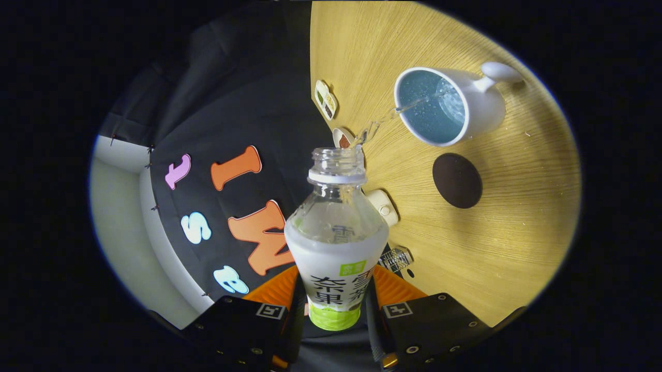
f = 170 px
Q: Distance of the point at x=353, y=289 from the lens? A rough figure will do.
A: 9 centimeters
Q: Estimate how far from the lens the point at x=324, y=283 is. A rough figure will do.
A: 9 centimeters
Q: Do you think the point at x=430, y=203 or the point at x=206, y=132 is closer to the camera?
A: the point at x=430, y=203
Q: Could you estimate how far the point at x=344, y=243 is from the camera? A rough figure will do.
A: 8 centimeters
Q: Check whether the distance from the camera to the point at x=432, y=269 is below 19 centimeters. (Y/N)
A: N
Q: Depth estimate for the point at x=415, y=167, please. A rough figure will do.
A: 33 centimeters
Q: If you measured straight from the point at x=324, y=283 to the point at x=415, y=167 with a ruler, what would you get? A rough figure will do.
A: 32 centimeters
